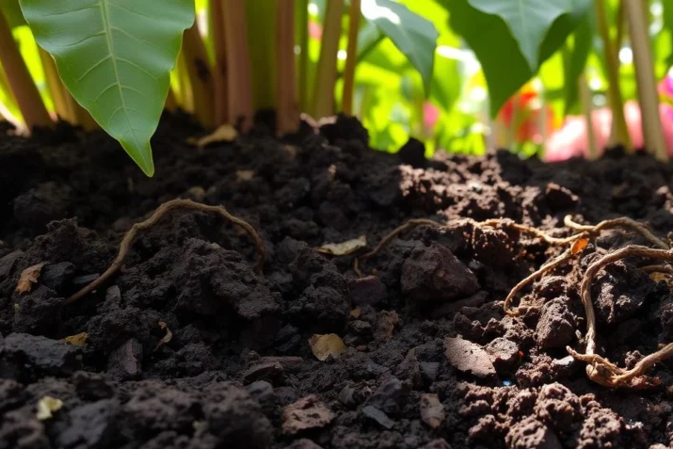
> So how far away from us is the exposed root at x=152, y=222 in this picture?
19.5 in
